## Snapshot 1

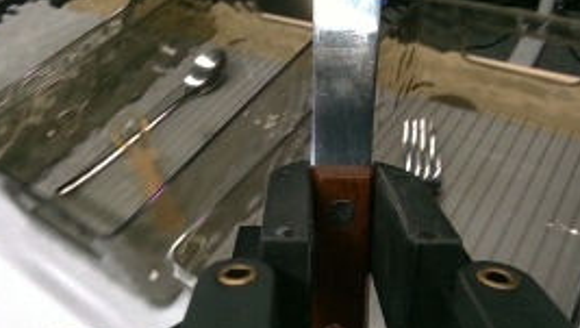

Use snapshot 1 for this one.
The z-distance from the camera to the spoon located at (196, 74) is 41.4 cm.
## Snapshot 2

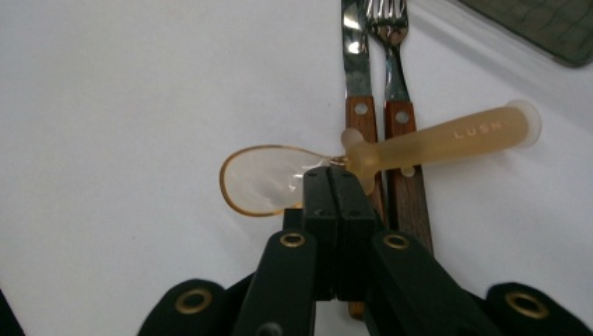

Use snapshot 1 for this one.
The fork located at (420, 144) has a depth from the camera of 33.5 cm.
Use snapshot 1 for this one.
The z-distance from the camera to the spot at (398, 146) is 33.7 cm.
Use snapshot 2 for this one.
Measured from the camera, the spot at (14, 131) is 16.3 cm away.
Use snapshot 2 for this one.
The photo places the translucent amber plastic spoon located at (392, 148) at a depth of 12.0 cm.
